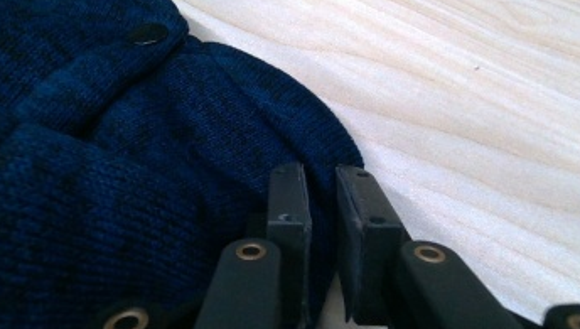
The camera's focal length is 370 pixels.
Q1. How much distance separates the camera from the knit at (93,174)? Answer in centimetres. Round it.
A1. Close to 7 cm.

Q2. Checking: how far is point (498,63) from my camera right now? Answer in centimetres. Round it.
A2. 14 cm, roughly.

